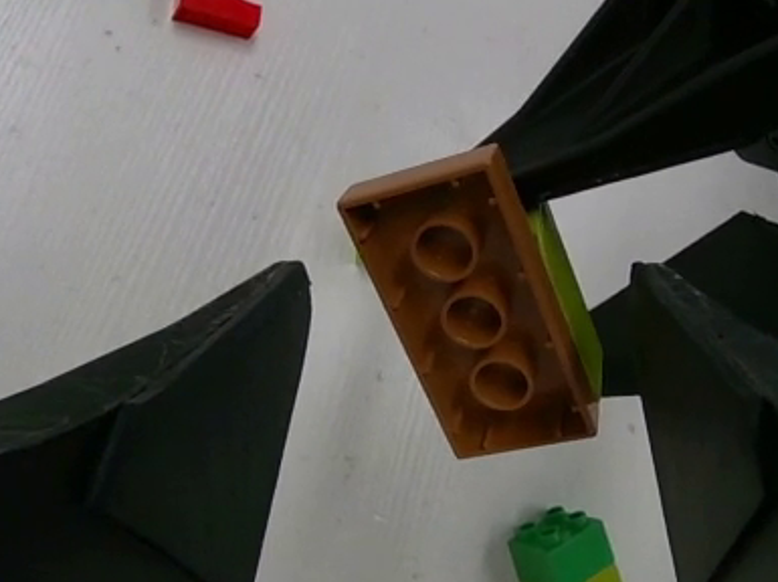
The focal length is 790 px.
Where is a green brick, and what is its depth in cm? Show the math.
Pixel: (558, 550)
Opposite edges: (518, 574), (604, 525)
Apparent size = √((604 - 518)² + (574 - 525)²) = 99 px
Real size ≈ 4.4 cm
Distance from the camera = focal length · real size / apparent size = 790 · 4.4 / 99 = 35.1 cm
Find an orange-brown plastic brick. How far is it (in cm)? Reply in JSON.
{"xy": [441, 233], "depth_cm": 15.1}
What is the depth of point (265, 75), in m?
0.335
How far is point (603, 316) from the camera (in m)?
0.196
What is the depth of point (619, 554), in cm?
38.3
